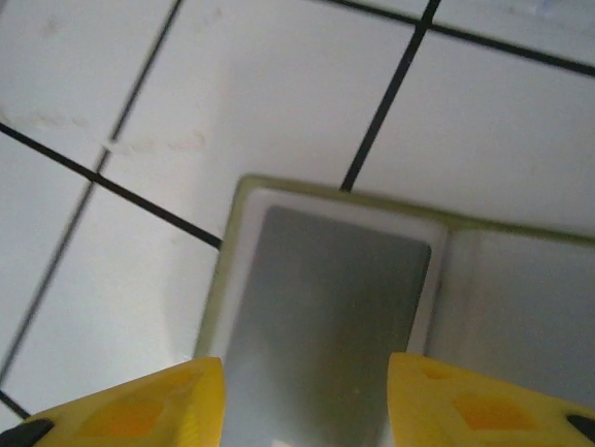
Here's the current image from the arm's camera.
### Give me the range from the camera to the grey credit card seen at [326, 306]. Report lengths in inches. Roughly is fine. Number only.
5

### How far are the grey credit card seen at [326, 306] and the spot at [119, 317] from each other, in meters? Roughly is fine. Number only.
0.09

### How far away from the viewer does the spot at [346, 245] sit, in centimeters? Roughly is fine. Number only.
13

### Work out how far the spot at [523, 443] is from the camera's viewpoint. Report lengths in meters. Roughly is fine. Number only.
0.06

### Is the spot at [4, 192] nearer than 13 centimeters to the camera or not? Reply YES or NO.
NO

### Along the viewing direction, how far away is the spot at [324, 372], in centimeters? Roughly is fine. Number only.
12

